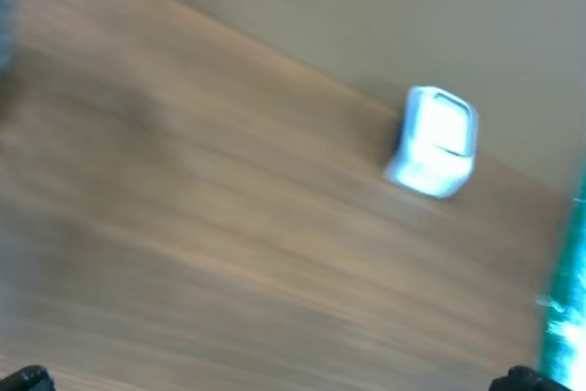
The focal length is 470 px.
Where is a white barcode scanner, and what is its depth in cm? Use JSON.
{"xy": [430, 166], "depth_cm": 61.0}
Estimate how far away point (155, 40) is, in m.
0.57
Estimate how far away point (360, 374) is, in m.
0.46
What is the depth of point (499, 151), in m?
0.77
